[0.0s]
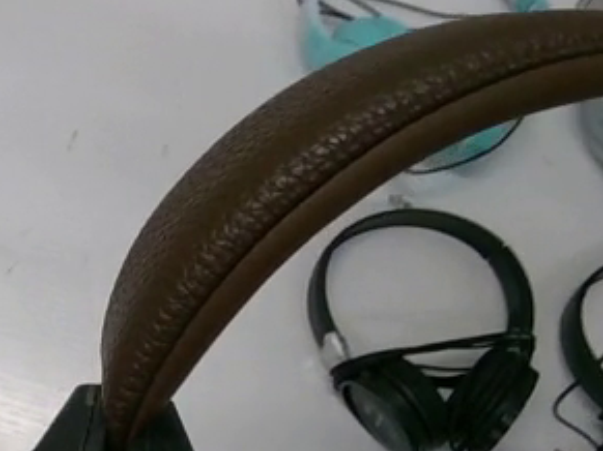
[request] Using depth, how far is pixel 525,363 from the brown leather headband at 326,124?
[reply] 43.7 cm
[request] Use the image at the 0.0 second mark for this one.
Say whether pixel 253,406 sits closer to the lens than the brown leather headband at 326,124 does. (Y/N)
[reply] N
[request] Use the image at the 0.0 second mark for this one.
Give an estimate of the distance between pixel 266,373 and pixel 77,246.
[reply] 15.1 cm
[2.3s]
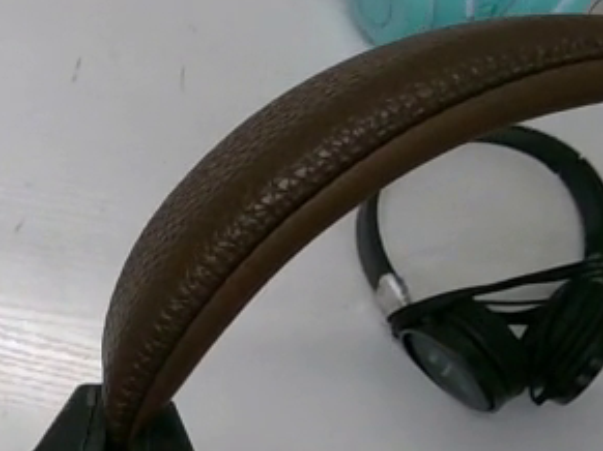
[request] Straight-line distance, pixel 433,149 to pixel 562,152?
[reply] 42.3 cm
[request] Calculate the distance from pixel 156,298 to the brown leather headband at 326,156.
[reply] 3.0 cm
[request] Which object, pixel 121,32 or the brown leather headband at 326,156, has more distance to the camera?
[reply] Pixel 121,32
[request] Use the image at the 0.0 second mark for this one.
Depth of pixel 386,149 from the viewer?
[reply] 11.2 cm
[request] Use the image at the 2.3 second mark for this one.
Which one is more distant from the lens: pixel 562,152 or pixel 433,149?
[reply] Pixel 562,152
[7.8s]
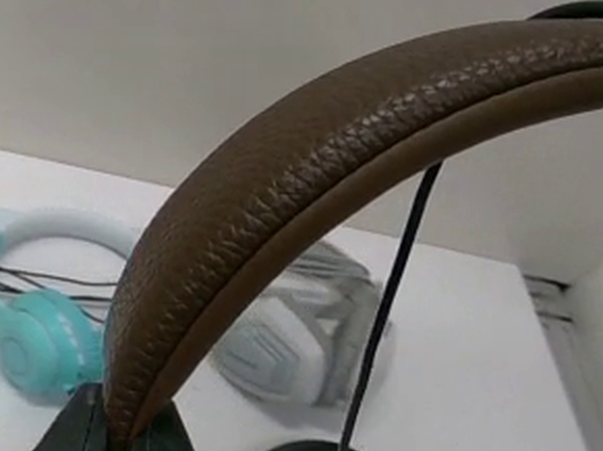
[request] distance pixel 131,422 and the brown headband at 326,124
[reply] 5.0 cm
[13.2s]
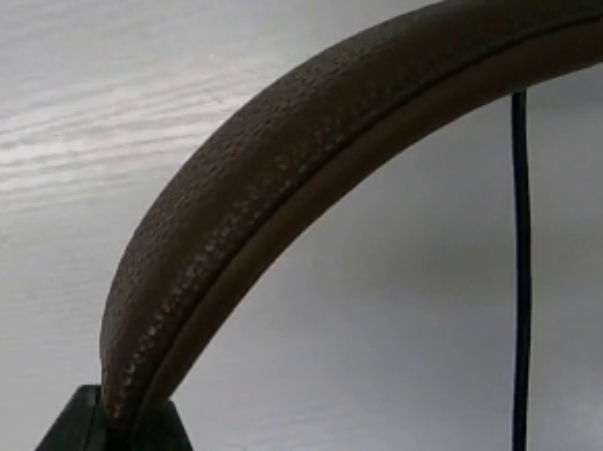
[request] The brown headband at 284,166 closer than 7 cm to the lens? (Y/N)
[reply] N
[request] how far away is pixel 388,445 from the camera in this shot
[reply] 32.3 cm
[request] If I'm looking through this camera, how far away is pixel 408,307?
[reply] 31.7 cm
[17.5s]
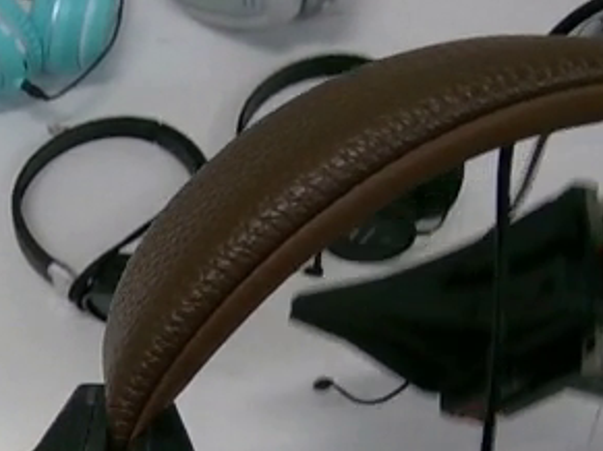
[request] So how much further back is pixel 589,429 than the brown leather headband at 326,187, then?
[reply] 52.9 cm
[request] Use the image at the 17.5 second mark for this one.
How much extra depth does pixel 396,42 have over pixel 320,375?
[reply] 14.5 cm
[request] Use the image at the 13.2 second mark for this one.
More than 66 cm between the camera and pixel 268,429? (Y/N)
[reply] N
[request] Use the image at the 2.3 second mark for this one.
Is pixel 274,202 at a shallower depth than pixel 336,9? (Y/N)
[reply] Y
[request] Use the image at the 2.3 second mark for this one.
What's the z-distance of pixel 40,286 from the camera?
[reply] 45.4 cm
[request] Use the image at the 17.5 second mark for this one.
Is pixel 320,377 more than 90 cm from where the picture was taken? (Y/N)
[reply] N
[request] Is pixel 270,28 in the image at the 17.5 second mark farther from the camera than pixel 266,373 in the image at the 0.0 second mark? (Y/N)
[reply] Y
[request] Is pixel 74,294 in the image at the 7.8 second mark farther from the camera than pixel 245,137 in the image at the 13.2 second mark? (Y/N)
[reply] Y
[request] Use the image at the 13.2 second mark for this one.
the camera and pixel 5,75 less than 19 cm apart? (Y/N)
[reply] N
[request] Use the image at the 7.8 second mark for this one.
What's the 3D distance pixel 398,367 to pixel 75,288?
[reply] 34.6 cm
